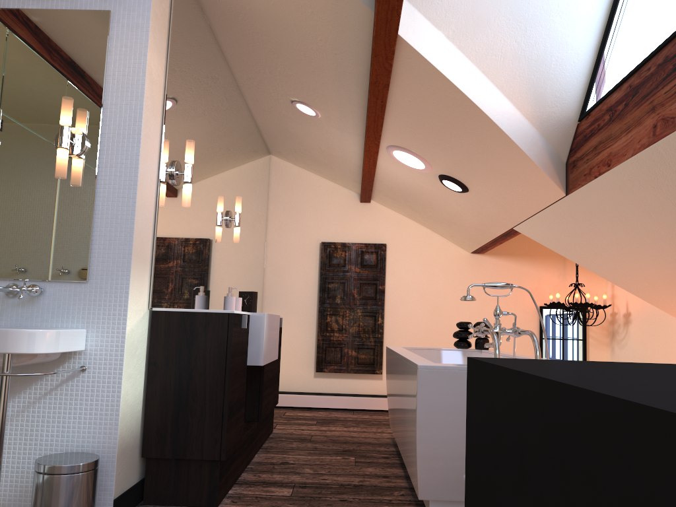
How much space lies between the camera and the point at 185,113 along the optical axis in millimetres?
2994

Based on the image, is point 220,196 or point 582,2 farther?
point 220,196

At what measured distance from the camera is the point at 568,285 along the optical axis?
227 inches

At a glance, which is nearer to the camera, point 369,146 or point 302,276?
point 369,146

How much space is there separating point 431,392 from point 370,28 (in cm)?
163

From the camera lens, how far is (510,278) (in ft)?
19.0

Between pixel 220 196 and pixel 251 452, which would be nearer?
pixel 251 452

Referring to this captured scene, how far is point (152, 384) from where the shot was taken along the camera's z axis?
256 cm

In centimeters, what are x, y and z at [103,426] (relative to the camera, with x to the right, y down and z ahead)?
(-93, 59, 231)

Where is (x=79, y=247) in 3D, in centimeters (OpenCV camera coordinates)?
(-104, -12, 235)

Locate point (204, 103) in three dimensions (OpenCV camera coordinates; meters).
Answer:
(-0.76, -0.99, 3.36)

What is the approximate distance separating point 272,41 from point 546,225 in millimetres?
2013

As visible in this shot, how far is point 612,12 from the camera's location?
2757 mm

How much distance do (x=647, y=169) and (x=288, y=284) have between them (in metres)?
3.85

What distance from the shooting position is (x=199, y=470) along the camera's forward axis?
2551 mm

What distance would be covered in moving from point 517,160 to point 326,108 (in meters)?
1.38

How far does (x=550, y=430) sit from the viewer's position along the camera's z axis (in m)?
0.39

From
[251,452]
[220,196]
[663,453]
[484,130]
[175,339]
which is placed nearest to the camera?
[663,453]

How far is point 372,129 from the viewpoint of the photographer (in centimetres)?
370

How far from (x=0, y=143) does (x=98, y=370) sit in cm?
103

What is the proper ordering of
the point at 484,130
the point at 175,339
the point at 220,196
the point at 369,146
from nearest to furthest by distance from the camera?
the point at 175,339, the point at 484,130, the point at 220,196, the point at 369,146

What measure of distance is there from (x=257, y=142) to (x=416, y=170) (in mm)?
1598

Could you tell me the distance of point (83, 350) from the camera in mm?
2331
